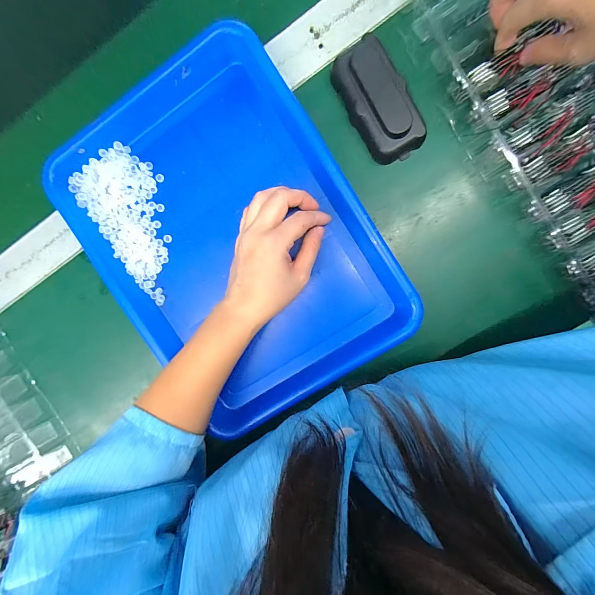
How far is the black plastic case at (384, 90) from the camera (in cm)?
26.5
